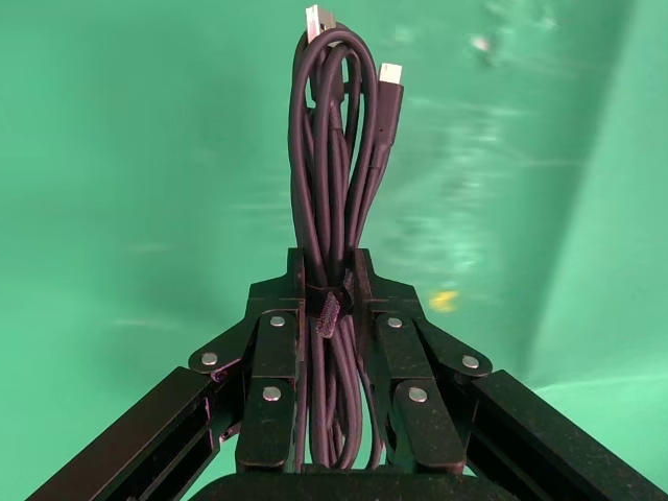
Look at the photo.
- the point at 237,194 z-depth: 7.9 inches
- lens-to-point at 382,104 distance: 5.7 inches
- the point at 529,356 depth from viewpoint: 8.6 inches
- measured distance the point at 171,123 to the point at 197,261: 2.5 inches
